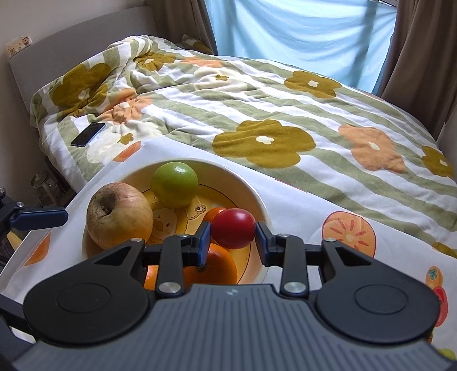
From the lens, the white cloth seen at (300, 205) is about 26 cm away.
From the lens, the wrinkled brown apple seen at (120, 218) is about 16 cm away.
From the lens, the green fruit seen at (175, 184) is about 22 cm away.
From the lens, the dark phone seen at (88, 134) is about 64 cm away.
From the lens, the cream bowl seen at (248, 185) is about 23 cm away.
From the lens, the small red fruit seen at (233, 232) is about 13 cm away.
